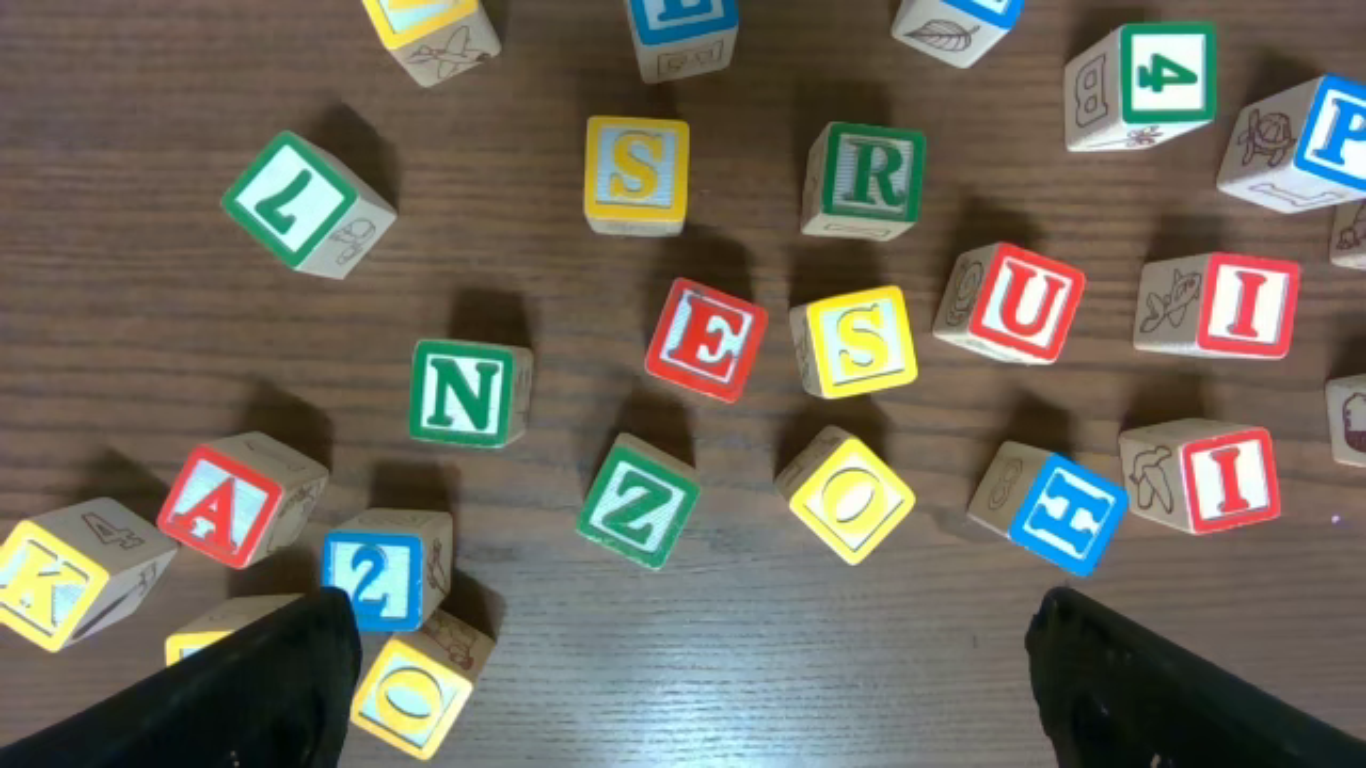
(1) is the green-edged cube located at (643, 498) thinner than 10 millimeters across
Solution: nope
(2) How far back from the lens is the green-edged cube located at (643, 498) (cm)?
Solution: 20.9 centimeters
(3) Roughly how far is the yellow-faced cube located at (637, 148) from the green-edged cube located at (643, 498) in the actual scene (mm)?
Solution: 104 millimeters
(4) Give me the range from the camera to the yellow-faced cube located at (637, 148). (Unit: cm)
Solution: 20.3 centimeters
